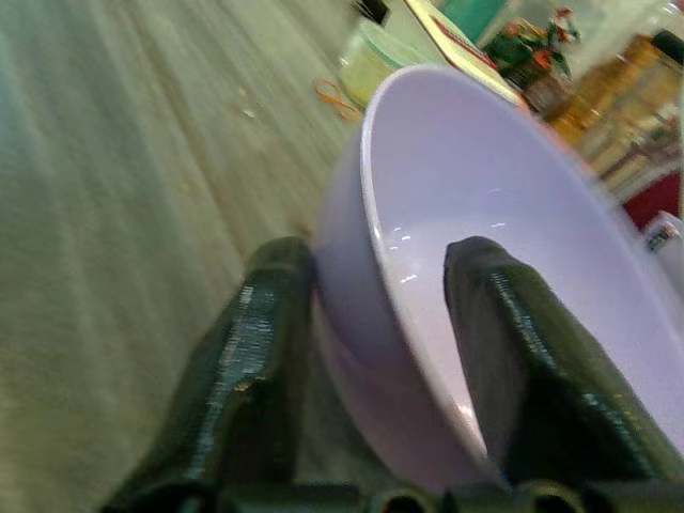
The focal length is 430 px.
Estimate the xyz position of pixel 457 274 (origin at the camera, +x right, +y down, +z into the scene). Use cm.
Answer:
(2.4, 0.5, 8.8)

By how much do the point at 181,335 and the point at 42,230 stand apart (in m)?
0.05

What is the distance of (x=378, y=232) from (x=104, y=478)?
0.08 metres

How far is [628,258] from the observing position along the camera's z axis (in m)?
0.18

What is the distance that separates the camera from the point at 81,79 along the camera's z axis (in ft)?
0.54

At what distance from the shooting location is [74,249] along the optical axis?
0.12m

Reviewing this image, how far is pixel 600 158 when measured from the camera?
13.71 inches

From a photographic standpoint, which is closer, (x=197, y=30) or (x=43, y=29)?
(x=43, y=29)

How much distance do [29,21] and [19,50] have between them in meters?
0.02

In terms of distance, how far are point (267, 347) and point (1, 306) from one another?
3.05 inches

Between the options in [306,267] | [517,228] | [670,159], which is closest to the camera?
[306,267]

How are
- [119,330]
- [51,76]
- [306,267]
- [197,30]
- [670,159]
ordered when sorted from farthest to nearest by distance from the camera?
1. [670,159]
2. [197,30]
3. [51,76]
4. [119,330]
5. [306,267]

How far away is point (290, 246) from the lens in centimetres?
9.2

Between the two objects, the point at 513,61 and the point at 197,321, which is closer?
the point at 197,321

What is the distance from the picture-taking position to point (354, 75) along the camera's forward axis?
32.0cm

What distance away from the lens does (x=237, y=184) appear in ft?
0.59

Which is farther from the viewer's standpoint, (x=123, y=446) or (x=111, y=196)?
(x=111, y=196)

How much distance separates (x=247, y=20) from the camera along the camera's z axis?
0.31m

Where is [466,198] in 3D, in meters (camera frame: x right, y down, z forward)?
(0.052, -0.021, 0.179)

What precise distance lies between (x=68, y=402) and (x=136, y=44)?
6.81 inches

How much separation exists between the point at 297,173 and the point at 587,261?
5.39 inches

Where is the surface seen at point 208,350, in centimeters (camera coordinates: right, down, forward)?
(-1.9, 1.5, 6.3)

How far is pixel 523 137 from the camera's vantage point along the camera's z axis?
166 mm
